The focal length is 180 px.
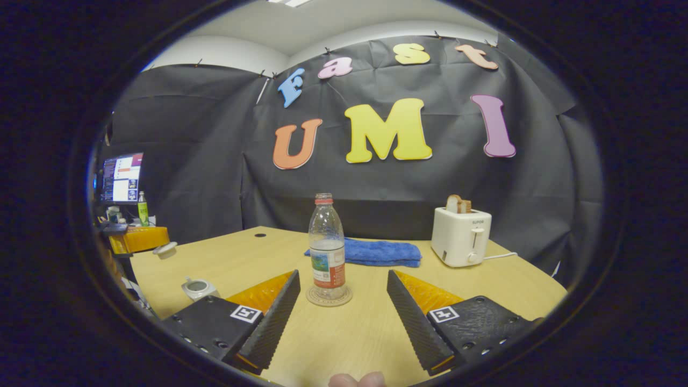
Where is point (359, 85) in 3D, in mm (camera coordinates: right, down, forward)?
(72, -666, 715)

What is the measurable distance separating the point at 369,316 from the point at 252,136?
142.1cm

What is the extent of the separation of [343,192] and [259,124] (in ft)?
3.242

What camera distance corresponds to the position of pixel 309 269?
0.416 meters

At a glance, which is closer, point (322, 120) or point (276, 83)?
point (322, 120)

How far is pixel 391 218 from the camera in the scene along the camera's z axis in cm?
64.1

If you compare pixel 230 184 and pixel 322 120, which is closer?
pixel 322 120

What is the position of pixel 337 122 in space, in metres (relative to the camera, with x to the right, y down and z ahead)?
(-0.037, -0.415, 0.761)

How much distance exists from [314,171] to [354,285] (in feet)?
1.986

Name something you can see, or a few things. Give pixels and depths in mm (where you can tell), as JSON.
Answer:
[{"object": "water bottle", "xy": [327, 247]}, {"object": "round coaster", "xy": [329, 296], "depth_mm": 277}, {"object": "folded blue towel", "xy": [376, 251], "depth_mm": 498}, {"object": "small white teapot", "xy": [199, 288]}, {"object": "green bottle", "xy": [142, 208]}, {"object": "lit monitor", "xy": [121, 177]}]

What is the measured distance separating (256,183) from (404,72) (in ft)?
3.753

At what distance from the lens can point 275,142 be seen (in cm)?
97.6

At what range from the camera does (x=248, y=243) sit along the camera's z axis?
1.949 ft

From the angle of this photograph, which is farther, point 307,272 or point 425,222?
point 425,222

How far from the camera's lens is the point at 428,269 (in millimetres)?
386

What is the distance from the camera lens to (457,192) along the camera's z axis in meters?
0.513

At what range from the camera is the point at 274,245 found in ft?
1.968

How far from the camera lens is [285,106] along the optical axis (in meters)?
0.989
